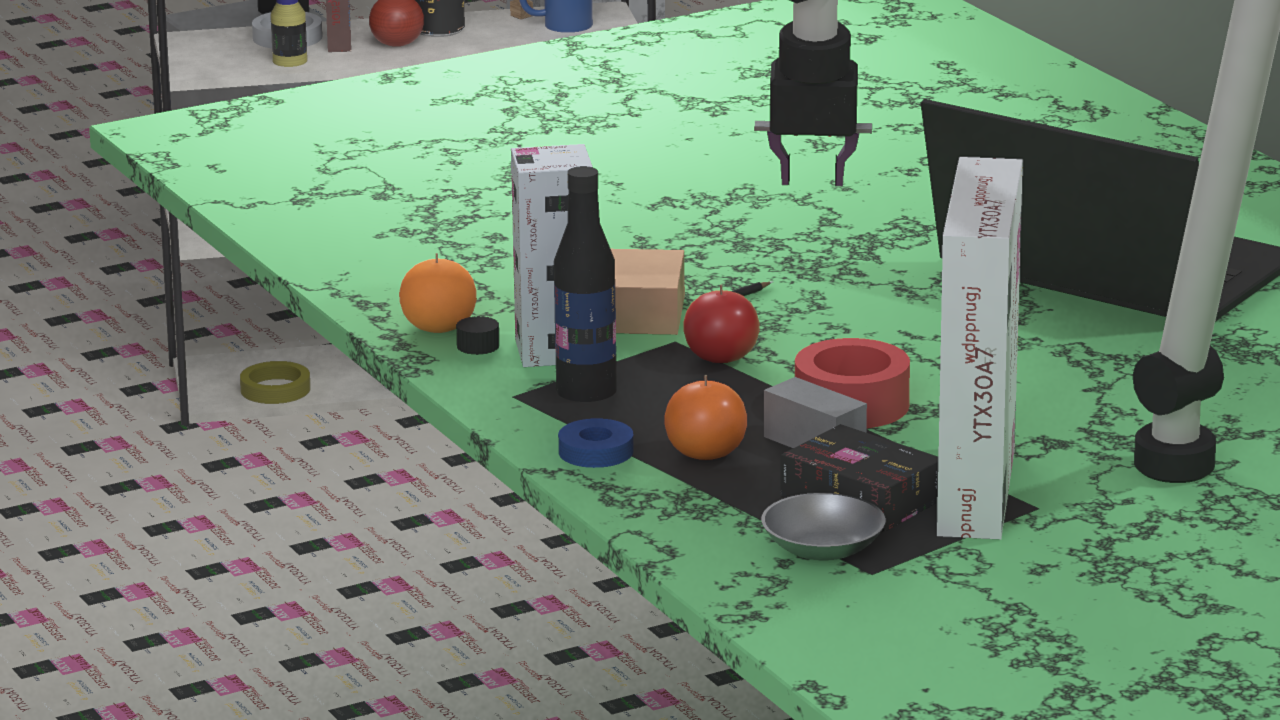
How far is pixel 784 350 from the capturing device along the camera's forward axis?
427.5 cm

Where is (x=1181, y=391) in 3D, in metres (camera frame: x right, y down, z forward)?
(0.504, 0.029, 3.934)

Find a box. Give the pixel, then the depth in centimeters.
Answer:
(863, 472), 390.0 centimeters

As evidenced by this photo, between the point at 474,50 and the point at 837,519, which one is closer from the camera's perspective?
the point at 837,519

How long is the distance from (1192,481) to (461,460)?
83.28 inches

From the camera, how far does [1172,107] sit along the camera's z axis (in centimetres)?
492.0

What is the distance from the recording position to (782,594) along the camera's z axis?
3770 mm

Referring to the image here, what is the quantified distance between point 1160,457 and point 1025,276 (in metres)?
0.498

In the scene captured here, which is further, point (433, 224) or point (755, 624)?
point (433, 224)

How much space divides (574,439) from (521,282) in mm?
236

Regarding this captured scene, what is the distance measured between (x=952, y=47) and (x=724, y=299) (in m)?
1.002

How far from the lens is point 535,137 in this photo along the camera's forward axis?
4.849 metres

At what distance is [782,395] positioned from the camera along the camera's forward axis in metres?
4.049

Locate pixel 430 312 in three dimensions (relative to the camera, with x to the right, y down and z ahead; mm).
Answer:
(-212, -48, 4287)

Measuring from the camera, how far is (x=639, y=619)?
216.11 inches

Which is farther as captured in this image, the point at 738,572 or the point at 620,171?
the point at 620,171

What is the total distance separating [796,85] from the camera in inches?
166.34

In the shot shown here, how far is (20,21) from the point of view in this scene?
25.345ft
